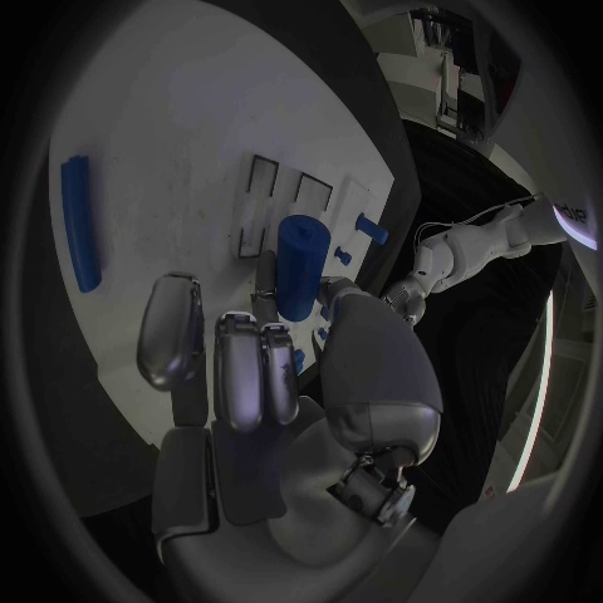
Query: Is the distance from the camera to the surface at (324,141) greater than the distance to the surface at (397,161)? (yes/no)
Result: no
Query: Is the surface at (244,163) farther from the camera than the surface at (329,122), or is it the other way around?
Result: the surface at (329,122)
Query: Give me the depth of the surface at (354,234).
Result: 22.6 cm
Query: distance from camera to the surface at (308,353)?
Result: 34.7 cm
Query: Compute the norm of the vector from the surface at (397,161) to the surface at (354,234).
Result: 15.7 cm
Query: Depth of the surface at (416,179) from the viewer?
Result: 35.3 cm
Query: Give an estimate of the distance between the surface at (329,122) and the surface at (416,179).
Result: 41.0 cm
